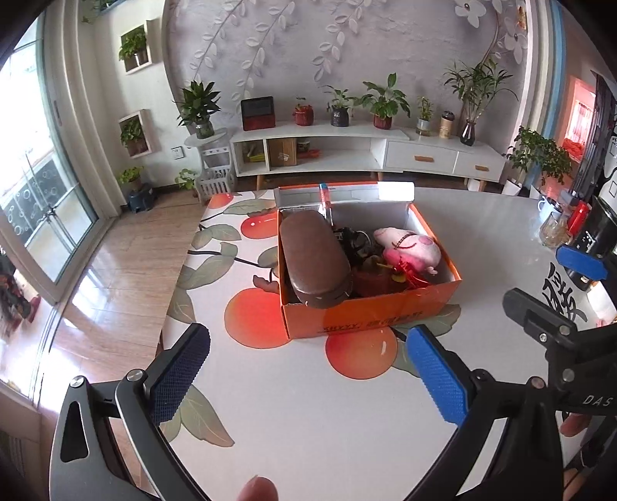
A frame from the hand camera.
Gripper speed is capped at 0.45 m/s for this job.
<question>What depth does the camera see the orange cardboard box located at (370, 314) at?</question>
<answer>roughly 27.0 cm</answer>
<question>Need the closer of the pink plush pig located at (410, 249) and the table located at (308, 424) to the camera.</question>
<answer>the table</answer>
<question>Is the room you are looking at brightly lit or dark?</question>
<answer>It is brightly lit, with strong daylight coming through the glass on the left.</answer>
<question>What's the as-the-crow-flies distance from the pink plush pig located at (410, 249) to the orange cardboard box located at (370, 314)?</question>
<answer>roughly 9.8 cm</answer>
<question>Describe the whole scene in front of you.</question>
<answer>You are looking down at a pale tabletop decorated with fruit and leaves, with an open box of assorted items on it. Behind it is a living space with a wooden-looking floor, a long white cabinet topped with potted plants, and a grey wall with a leaf pattern. A tall glass door or window lets in light on the left.</answer>
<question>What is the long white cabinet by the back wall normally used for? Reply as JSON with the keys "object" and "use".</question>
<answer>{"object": "long white cabinet", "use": "storing and displaying household items"}</answer>
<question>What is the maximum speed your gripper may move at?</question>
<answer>0.45 m/s</answer>
